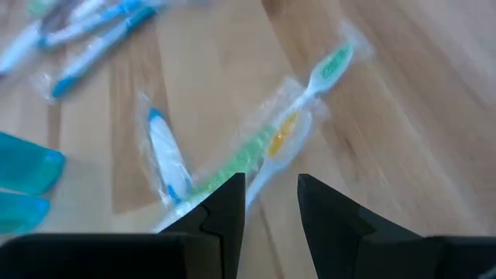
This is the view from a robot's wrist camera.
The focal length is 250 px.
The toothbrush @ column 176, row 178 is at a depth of 15cm.
